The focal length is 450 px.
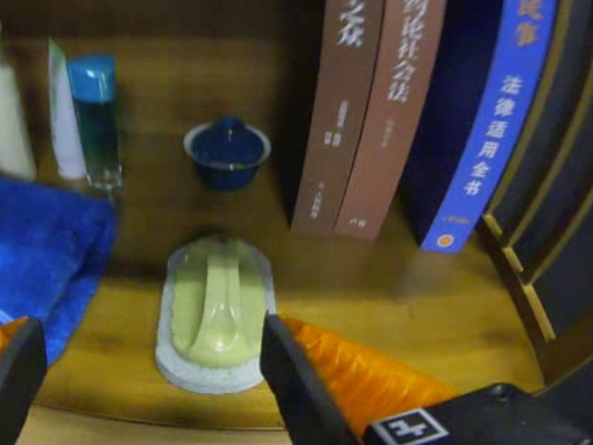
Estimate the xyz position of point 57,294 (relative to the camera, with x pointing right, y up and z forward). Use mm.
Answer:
(-134, -53, 232)

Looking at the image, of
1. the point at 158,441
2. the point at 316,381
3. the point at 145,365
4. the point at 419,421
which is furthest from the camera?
the point at 145,365

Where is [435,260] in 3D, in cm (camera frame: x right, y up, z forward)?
(11.9, -3.9, 36.5)

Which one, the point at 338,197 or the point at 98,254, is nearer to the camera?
the point at 98,254

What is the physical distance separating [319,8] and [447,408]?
397 millimetres

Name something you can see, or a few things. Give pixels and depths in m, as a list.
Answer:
- teal bottle (96, 119): 0.321 m
- small dark blue lidded cup (226, 152): 0.370 m
- scrub brush (214, 310): 0.245 m
- wooden countertop (391, 296): 0.332 m

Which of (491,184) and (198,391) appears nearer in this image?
(198,391)

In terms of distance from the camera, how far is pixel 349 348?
0.132 metres

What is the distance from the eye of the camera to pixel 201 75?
0.416m

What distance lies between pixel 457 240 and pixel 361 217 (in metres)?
0.088

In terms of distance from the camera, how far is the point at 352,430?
91mm

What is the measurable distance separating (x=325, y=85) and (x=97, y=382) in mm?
259

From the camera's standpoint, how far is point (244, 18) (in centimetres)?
37.7

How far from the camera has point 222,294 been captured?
253 millimetres

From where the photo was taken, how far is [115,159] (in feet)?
1.194

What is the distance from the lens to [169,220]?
0.361 metres

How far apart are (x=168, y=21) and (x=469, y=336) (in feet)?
1.333

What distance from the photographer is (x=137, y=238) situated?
1.114ft
